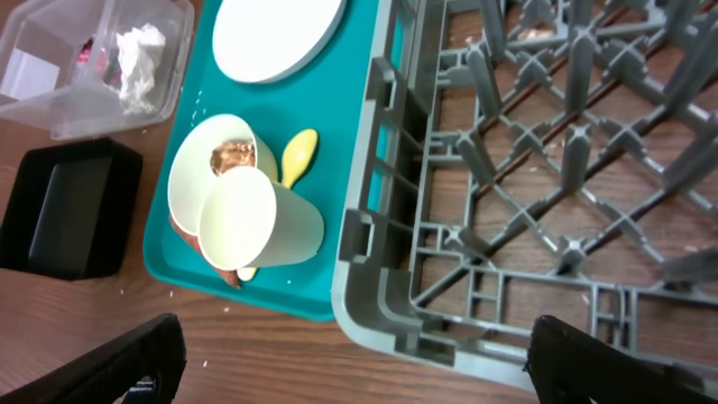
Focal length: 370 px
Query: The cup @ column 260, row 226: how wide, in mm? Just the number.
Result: 69
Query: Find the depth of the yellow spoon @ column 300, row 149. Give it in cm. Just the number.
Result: 35
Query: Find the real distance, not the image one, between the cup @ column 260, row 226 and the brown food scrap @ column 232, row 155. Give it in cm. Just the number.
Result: 15
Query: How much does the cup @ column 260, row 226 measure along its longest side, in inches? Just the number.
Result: 4
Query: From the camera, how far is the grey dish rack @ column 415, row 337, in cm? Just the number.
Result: 19
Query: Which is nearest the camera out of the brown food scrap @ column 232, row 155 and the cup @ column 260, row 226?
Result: cup
